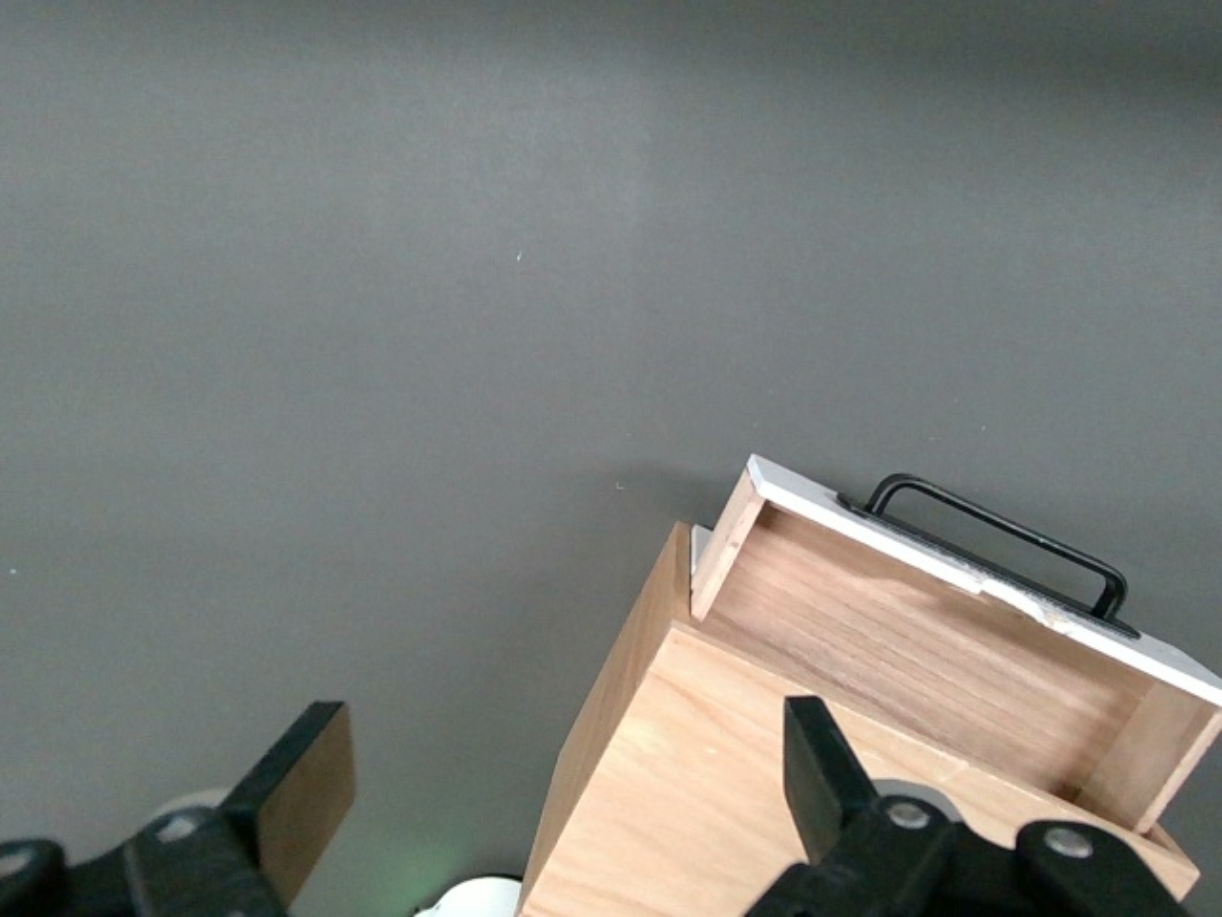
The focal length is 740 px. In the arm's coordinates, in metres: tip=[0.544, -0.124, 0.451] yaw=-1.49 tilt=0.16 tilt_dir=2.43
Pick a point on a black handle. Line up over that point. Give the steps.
Black handle: pixel (1110, 602)
Where the gripper would land: (666, 431)
Gap right in the picture ≈ 0.280 m
Gap up in the picture ≈ -0.086 m
Picture right, in the arm's axes = (cos(yaw), sin(yaw)) = (cos(-1.49), sin(-1.49)) = (0.081, -0.997)
Picture up, in the arm's axes = (-sin(yaw), cos(yaw)) = (0.997, 0.081)
Move = gap right × picture right + gap up × picture up = 0.280 × (0.081, -0.997) + (-0.086) × (0.997, 0.081) = (-0.063, -0.286) m
Goal = tip + move = (0.544, -0.124) + (-0.063, -0.286) = (0.481, -0.410) m
Length of the move = √((-0.063)² + (-0.286)²) = 0.293 m
Lined up before the move (within 0.02 m)? 0.293 ≥ 0.02, so no
